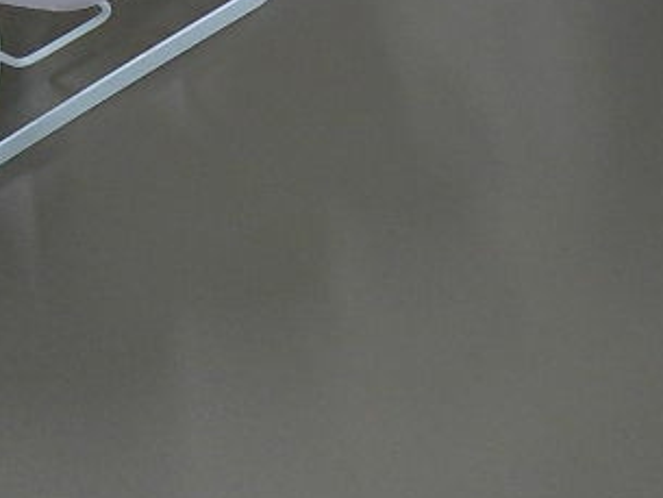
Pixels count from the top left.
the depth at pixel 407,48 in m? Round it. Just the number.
0.39
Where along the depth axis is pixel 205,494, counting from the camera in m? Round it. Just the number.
0.39
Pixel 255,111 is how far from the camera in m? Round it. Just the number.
0.40
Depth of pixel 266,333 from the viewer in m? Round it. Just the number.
0.39
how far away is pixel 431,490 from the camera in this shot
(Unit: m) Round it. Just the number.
0.37
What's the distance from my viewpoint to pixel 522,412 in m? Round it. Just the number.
0.37
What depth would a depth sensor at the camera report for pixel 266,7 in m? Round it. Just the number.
0.40
